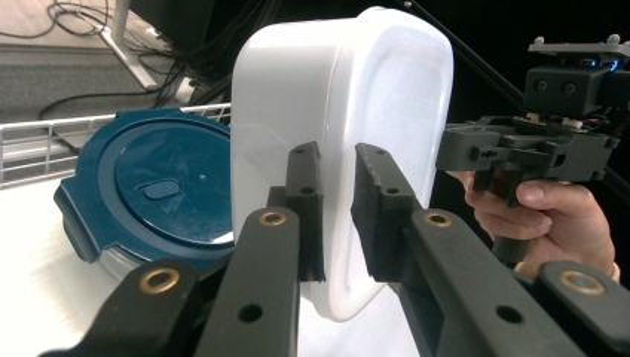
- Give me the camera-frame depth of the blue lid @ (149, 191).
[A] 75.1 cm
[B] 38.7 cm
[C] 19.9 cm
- C
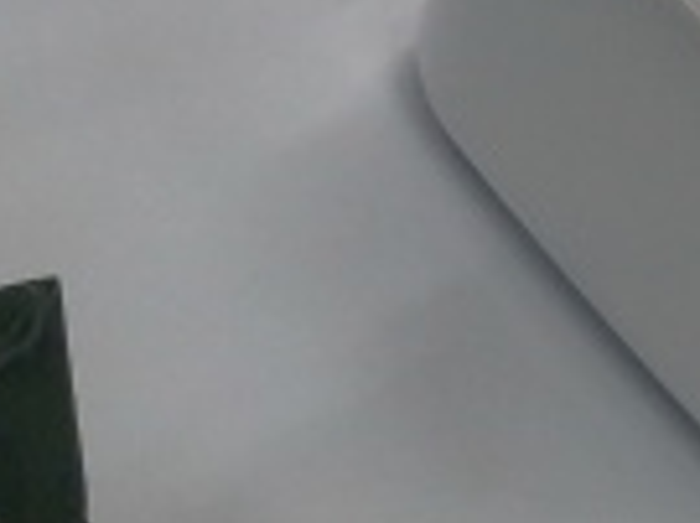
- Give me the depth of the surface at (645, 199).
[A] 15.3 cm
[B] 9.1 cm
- A
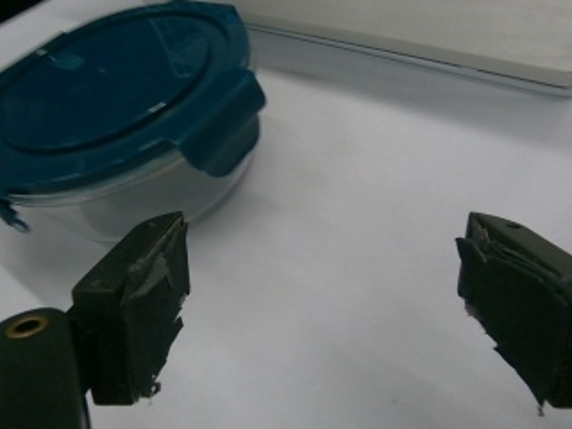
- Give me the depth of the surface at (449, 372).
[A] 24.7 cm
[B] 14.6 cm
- B
